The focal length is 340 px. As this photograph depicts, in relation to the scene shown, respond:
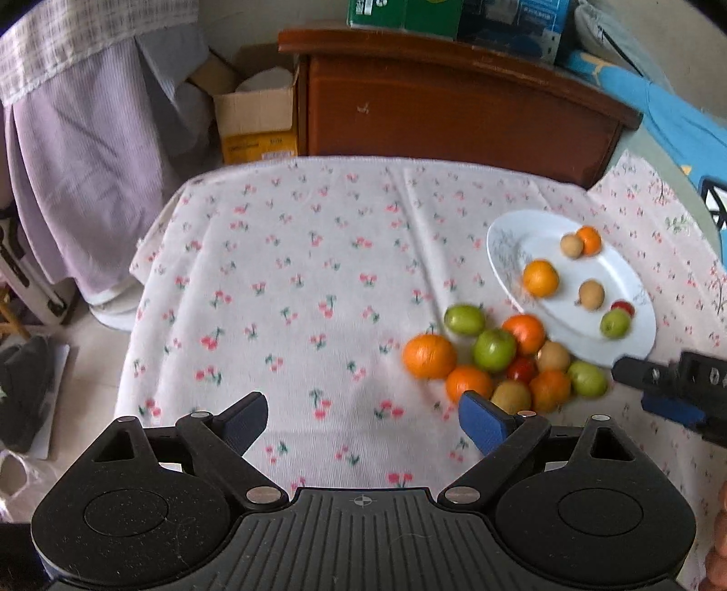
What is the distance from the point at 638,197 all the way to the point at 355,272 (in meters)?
0.421

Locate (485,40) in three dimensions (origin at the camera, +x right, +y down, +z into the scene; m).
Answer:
(0.217, -0.491, 0.433)

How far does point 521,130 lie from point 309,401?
1.353 ft

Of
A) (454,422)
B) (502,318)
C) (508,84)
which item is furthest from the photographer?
(508,84)

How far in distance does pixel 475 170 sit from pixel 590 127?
19.6cm

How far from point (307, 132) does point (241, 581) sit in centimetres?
42.6

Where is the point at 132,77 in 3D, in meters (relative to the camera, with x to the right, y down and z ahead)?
(-0.309, -0.315, 0.286)

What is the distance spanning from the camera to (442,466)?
7.23 inches

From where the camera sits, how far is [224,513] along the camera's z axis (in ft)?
0.170

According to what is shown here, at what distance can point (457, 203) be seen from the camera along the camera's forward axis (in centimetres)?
35.3

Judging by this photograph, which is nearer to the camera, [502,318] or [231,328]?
[231,328]

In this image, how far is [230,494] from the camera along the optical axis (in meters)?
0.060

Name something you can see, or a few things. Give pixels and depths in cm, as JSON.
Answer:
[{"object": "tomato", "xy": [522, 369], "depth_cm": 21.2}, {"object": "brown wooden cabinet", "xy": [454, 100], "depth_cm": 33.3}, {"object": "orange", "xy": [429, 357], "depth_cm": 20.4}, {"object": "cardboard box", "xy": [256, 118], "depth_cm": 44.0}]

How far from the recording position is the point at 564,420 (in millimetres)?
204

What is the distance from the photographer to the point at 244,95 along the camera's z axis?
1.341 ft

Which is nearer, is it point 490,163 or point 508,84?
point 508,84

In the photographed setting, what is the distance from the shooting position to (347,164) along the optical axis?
1.245 feet

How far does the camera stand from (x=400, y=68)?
0.300 meters
